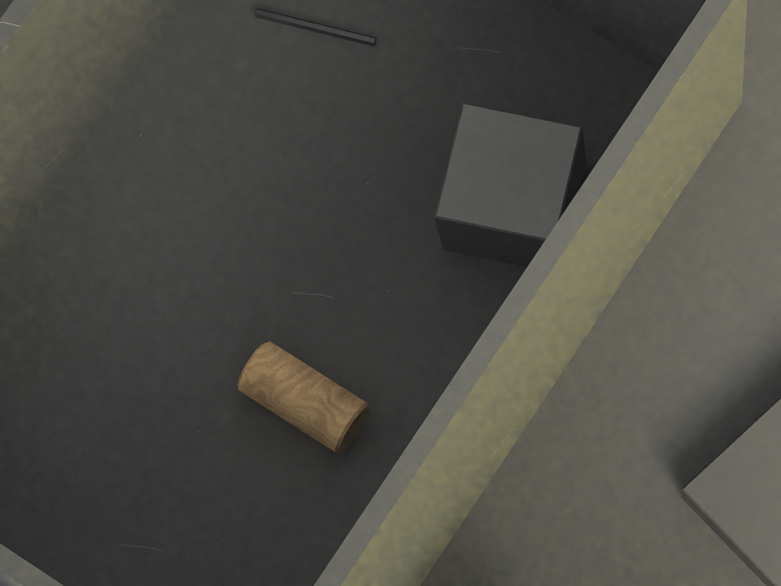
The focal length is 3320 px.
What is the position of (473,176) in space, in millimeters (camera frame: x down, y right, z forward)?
(-53, 37, 1503)

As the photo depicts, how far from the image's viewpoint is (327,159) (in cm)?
157.0

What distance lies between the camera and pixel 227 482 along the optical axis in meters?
1.534

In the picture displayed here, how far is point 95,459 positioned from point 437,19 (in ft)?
0.868

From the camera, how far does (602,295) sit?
4.978 ft

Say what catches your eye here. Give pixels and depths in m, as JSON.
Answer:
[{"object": "block", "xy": [507, 183], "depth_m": 1.501}, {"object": "cylinder", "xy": [303, 396], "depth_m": 1.513}]

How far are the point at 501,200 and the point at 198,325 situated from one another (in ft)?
0.528

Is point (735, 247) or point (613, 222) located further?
point (735, 247)

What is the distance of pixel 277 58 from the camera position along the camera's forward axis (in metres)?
1.585

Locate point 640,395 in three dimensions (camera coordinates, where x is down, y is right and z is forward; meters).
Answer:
(0.047, 0.115, 1.531)

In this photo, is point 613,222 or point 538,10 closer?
point 613,222

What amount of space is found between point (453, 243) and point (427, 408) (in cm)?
7.7

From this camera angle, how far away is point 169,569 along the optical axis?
5.005ft

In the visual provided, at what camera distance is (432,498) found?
1.421 meters

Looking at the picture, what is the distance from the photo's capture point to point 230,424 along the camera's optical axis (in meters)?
1.541

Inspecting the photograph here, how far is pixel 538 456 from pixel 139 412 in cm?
18.7

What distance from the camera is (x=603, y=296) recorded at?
1.522m
